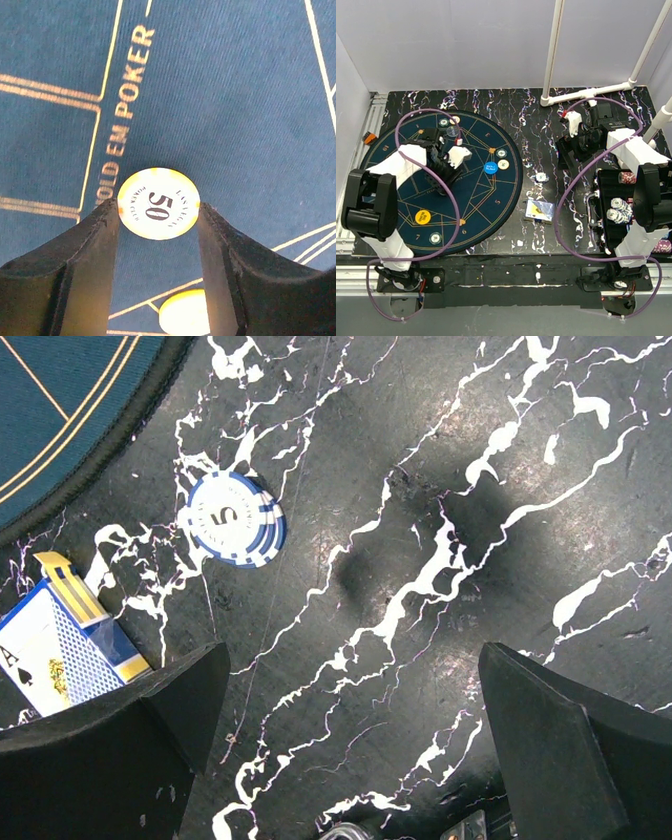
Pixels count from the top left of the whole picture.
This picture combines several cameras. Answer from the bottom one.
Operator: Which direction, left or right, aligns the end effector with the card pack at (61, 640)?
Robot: left
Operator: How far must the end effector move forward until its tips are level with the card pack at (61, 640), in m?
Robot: 0.053
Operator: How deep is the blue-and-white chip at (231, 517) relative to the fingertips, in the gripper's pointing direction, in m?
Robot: 0.079
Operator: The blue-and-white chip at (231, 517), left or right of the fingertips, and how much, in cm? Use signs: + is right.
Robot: -5.5
